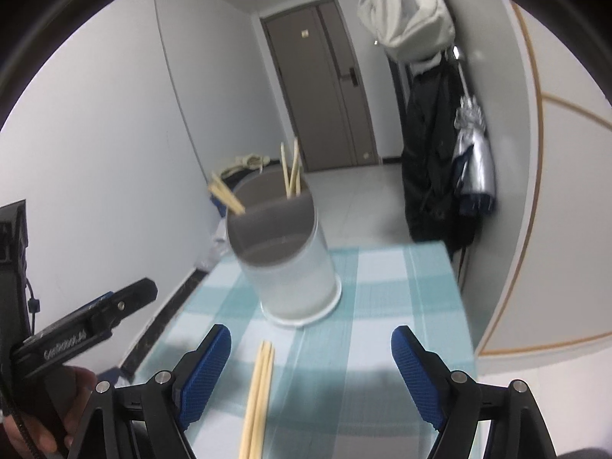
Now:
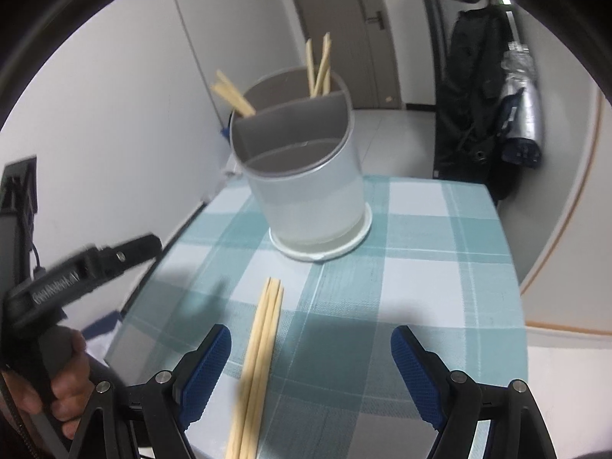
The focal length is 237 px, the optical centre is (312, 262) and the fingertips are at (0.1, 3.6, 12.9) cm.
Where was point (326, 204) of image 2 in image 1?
[302, 284]
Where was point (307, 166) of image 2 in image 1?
[286, 257]
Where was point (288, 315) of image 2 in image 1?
[280, 369]
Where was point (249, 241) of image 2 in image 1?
[244, 312]
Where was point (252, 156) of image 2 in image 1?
[245, 249]
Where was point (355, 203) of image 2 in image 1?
[327, 278]
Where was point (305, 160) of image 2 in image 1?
[284, 253]
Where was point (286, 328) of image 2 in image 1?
[278, 379]
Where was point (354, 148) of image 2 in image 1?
[322, 235]
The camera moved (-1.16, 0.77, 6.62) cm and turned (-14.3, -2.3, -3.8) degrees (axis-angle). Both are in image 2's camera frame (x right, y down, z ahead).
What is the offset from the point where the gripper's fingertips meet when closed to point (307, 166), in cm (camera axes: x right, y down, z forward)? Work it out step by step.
Match in image 1: (286, 257)
Lens distortion: too large to triangulate
Depth ≈ 16.1 cm
Right of the camera ≈ -0.4 cm
Down from the camera ≈ -6.9 cm
Offset = (right, down, depth) - fingertips = (-0.4, -6.9, 16.1) - (0.1, 3.6, 12.9) = (-0.5, -10.5, 3.2) cm
Between the fingers? no
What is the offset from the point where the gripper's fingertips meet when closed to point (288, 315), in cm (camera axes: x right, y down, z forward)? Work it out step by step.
Match in image 1: (280, 369)
Lens distortion: too large to triangulate
Depth ≈ 20.3 cm
Right of the camera = (x - centre x) × depth / focal length = (288 - 312) × 20.3 / 237 = -2.1 cm
Down from the camera = (y - centre y) × depth / focal length = (315 - 262) × 20.3 / 237 = 4.5 cm
Offset = (right, down, depth) - fingertips = (-2.1, 4.5, 20.3) - (0.1, 3.6, 12.9) = (-2.2, 0.9, 7.4) cm
Between the fingers? no
